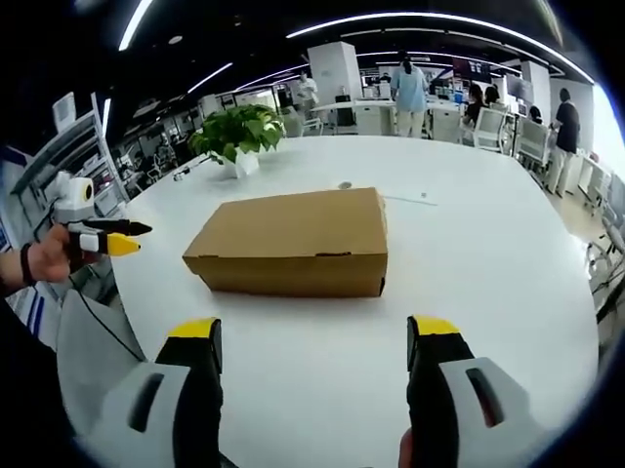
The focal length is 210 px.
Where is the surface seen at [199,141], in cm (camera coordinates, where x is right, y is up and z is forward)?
(-43.0, 33.7, 64.2)

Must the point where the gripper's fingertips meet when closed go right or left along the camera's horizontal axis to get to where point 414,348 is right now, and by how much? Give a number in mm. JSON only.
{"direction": "right", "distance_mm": 37}

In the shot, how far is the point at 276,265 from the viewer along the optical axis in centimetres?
24.8

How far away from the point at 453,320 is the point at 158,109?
703.9 centimetres

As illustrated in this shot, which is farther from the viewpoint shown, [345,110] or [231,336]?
[345,110]

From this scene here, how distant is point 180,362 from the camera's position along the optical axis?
0.055 meters

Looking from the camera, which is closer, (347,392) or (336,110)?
(347,392)

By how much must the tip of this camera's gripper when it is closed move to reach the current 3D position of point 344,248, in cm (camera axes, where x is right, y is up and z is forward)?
(2.3, 3.6, 10.0)

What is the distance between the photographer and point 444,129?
2.102 meters

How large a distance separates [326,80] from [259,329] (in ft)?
19.126

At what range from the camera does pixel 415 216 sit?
0.390m

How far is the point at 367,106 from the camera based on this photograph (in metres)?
2.570

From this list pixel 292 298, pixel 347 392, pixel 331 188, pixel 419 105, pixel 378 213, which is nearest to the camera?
pixel 347 392

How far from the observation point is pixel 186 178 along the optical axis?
105.9 centimetres

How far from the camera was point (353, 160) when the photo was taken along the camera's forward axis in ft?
2.267

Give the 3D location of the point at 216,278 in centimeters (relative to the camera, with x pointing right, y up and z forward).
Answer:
(-15.6, -7.7, 29.8)

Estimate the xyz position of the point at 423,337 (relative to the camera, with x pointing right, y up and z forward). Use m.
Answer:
(0.054, -0.053, 0.081)

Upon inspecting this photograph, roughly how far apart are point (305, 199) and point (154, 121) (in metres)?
6.699

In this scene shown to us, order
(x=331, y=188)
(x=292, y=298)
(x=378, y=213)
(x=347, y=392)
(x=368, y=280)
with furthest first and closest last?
(x=331, y=188) > (x=292, y=298) > (x=378, y=213) > (x=368, y=280) > (x=347, y=392)

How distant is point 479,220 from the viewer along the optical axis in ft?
1.104

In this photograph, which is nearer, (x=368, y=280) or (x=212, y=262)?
(x=368, y=280)

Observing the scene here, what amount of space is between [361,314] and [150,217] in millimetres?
930

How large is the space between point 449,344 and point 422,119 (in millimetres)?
2794

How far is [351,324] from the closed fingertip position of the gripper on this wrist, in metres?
0.142

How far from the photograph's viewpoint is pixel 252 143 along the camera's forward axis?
67.2cm

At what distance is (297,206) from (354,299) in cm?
16.6

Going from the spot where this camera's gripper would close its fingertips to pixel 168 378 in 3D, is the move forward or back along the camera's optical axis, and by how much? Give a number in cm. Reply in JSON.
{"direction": "back", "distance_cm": 8.4}
